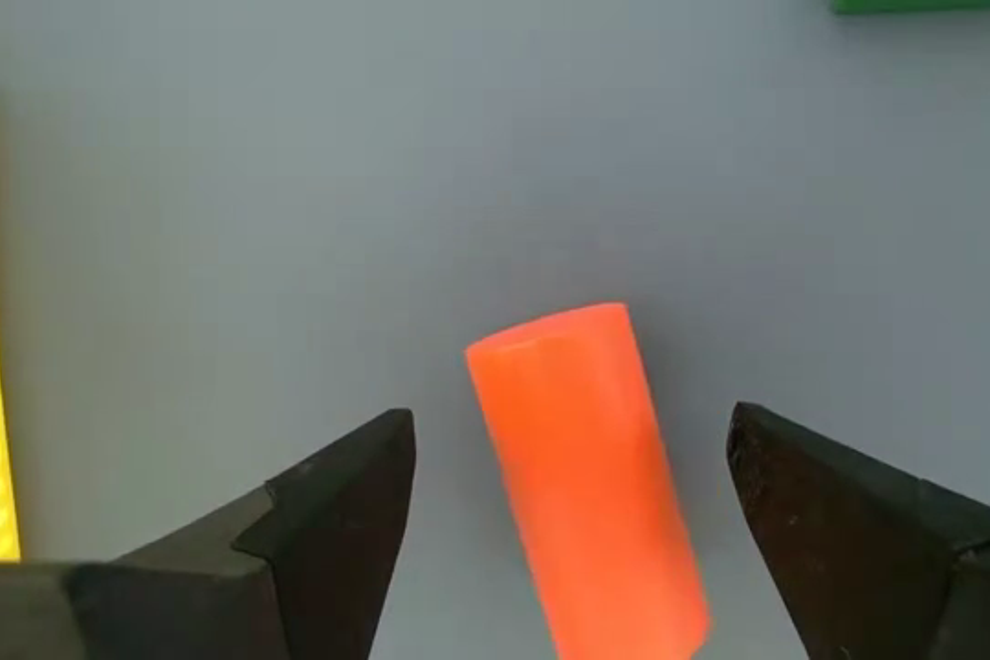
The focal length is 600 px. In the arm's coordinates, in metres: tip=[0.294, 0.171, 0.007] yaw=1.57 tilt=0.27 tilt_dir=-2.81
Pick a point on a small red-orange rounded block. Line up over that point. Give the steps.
Small red-orange rounded block: pixel (589, 481)
Going straight down, the gripper lands at: (571, 439)
Offset right in the picture ≈ 0.003 m
Offset up in the picture ≈ -0.005 m
Picture right, in the arm's axes = (cos(yaw), sin(yaw)) = (cos(1.57), sin(1.57)) = (0.001, 1.000)
Picture up, in the arm's axes = (-sin(yaw), cos(yaw)) = (-1.000, 0.001)
Move = offset right · picture right + offset up · picture up = 0.003 · (0.001, 1.000) + (-0.005) · (-1.000, 0.001) = (0.005, 0.003) m
Target = tip + move = (0.294, 0.171) + (0.005, 0.003) = (0.299, 0.174) m
Distance to move = √(0.005² + 0.003²) = 0.006 m
Lined up before moving (within 0.02 m)? 0.006 < 0.02, so yes
